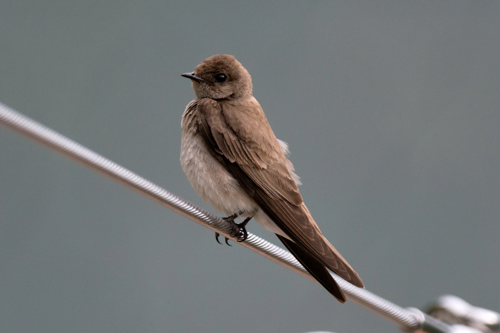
The Euclidean distance from the bird @ 250,168 to pixel 207,106 measures 4.0 cm.
From where the picture was taken, the bird @ 250,168 is about 37.4 cm away.
From the lens, pixel 36,133 is about 24.7 cm away.
Between pixel 212,181 and pixel 142,186, the one lying at greater depth is pixel 212,181.
Measured from the camera, pixel 207,106 is 39.1 cm away.
Pixel 36,133 and pixel 142,186 sit about 4.1 cm from each other.
